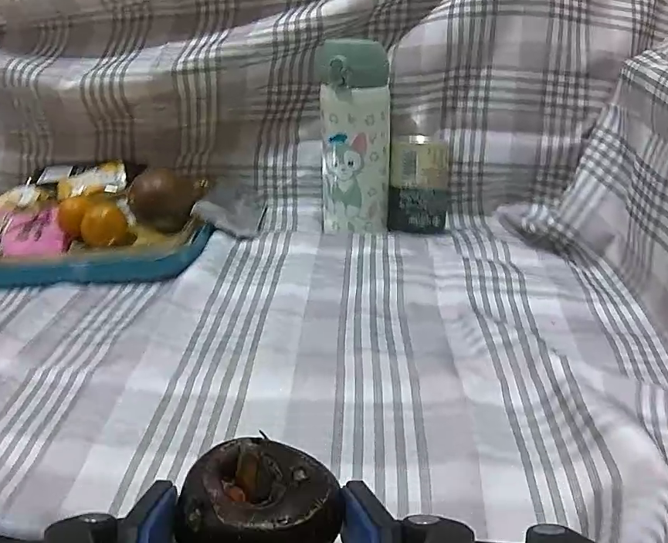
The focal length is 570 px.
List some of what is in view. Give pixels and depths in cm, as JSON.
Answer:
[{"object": "cartoon bottle", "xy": [353, 140], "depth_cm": 51.6}, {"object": "small can", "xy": [419, 181], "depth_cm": 54.0}, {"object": "dark purple fruit", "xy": [258, 515], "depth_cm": 11.8}]

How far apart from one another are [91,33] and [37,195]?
203 millimetres

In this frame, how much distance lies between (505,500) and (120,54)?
56.6 cm

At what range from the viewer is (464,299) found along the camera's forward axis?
43.0 cm

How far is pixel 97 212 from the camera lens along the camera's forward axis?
1.423 ft

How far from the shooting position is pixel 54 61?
1.838 ft

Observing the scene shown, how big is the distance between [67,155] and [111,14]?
17.7cm

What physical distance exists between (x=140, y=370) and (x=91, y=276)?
0.145 metres

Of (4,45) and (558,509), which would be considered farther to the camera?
(4,45)

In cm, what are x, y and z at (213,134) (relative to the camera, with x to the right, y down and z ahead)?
(-12.9, -15.4, 61.6)

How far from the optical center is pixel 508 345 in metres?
0.357

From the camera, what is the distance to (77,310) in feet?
1.352

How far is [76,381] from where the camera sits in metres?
0.327

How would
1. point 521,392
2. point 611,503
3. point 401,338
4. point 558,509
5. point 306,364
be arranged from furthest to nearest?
point 401,338 > point 306,364 > point 521,392 > point 558,509 > point 611,503

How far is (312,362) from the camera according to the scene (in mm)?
352

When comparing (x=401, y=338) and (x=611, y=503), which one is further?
(x=401, y=338)

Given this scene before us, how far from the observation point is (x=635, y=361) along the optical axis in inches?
13.84

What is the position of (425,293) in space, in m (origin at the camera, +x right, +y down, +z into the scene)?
(0.069, 0.015, 0.436)
